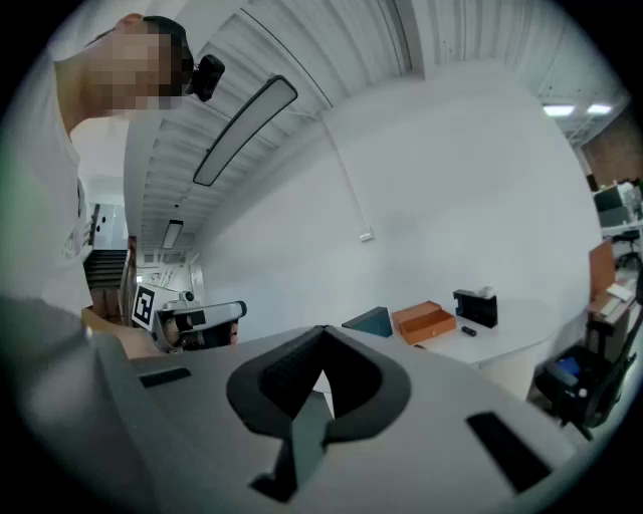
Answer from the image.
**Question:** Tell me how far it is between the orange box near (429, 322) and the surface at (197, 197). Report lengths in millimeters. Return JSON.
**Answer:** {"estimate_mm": 2854}

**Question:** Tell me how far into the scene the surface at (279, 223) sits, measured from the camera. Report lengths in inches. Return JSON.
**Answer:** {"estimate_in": 53.8}

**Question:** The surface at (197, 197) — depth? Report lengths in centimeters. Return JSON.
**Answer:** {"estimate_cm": 174.8}

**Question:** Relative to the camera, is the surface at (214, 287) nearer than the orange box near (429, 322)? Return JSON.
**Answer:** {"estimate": false}

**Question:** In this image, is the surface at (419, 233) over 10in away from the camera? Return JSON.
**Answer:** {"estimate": true}

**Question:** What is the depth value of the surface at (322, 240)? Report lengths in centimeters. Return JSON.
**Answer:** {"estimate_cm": 114.1}

